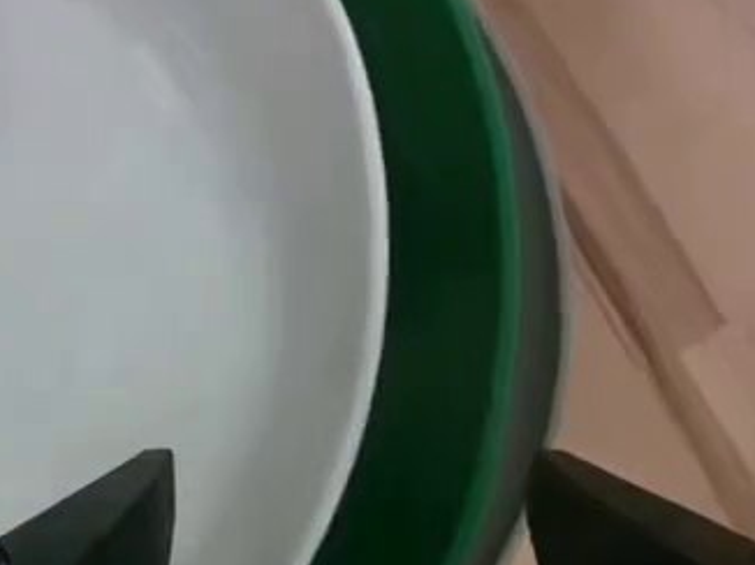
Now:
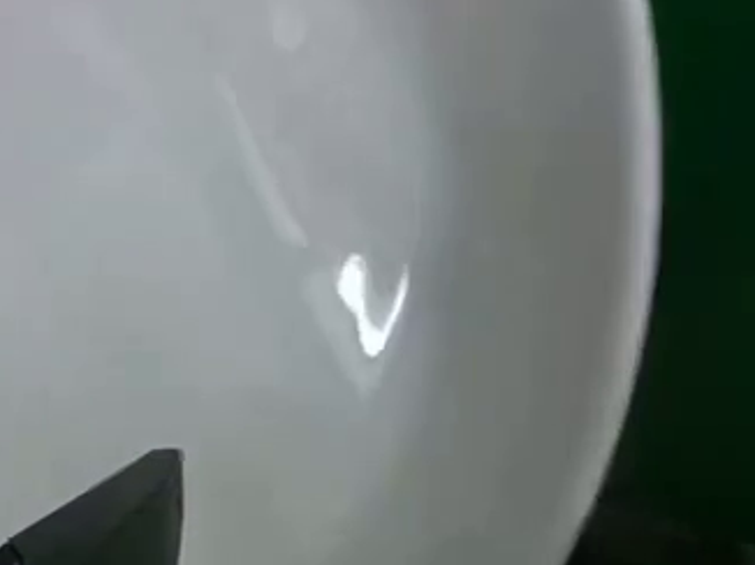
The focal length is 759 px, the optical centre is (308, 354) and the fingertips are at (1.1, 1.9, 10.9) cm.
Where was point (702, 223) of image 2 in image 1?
[411, 272]
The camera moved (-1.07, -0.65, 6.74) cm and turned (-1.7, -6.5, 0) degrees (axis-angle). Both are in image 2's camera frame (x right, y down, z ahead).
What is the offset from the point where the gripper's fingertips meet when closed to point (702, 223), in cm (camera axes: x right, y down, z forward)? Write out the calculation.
Match in image 1: (411, 272)
Lens distortion: small
Without the rotation = (411, 272) rotated by (1.7, 6.5, 0) degrees = (501, 247)
Shift in x = 501 - 702 = -201 px
Pixels from centre = 501 - 308 = 193 px
Depth = (focal length * move right - pixels from centre * move ahead) / shift = (759 * (-1.07) - 193 * 6.74) / (-201) = (-812.13 - 1300.82) / (-201) = -2112.95 / (-201) = 10.5 cm
Right of the camera = (x - centre x) * depth / focal length = (702 - 308) * 10.5 / 759 = 5.5 cm
Down from the camera = (y - centre y) * depth / focal length = (223 - 354) * 10.5 / 759 = -1.8 cm
Offset = (right, down, depth) - fingertips = (5.5, -1.8, 10.5) - (1.1, 1.9, 10.9) = (4.4, -3.7, -0.4) cm
Would closing now pinch that exact spot? no
